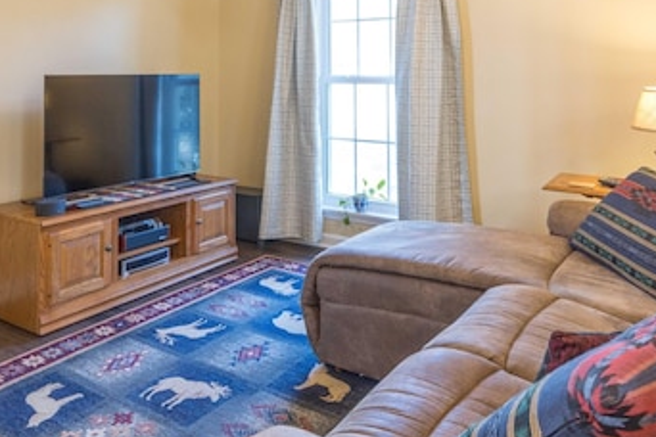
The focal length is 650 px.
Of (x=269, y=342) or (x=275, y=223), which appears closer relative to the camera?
(x=269, y=342)

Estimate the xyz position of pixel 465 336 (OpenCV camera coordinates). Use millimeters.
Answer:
(388, 342, 1989)

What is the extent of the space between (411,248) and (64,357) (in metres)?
1.57

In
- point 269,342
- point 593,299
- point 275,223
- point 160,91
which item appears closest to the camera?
point 593,299

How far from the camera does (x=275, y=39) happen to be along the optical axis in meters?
4.65

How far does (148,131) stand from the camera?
3681 mm

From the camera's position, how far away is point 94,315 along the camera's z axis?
3.24 metres

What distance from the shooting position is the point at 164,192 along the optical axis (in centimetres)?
373

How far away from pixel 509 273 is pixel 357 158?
228 cm

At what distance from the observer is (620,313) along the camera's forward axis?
2.29 meters

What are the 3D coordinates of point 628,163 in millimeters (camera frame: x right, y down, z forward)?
(1600, -303, 3814)

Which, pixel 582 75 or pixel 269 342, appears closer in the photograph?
pixel 269 342

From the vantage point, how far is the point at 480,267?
2574 millimetres

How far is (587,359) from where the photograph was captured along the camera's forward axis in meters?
1.08

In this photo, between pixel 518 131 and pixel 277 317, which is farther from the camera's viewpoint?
pixel 518 131

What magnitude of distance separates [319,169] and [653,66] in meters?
2.02

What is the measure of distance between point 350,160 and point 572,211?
73.5 inches

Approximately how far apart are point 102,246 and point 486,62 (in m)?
2.52

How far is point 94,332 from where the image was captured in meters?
3.03

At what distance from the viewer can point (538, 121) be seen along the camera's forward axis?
158 inches

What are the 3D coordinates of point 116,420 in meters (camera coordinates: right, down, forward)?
(-0.77, 0.73, 2.28)

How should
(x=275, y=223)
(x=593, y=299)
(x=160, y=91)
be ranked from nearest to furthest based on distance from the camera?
(x=593, y=299)
(x=160, y=91)
(x=275, y=223)

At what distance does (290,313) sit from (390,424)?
199 centimetres
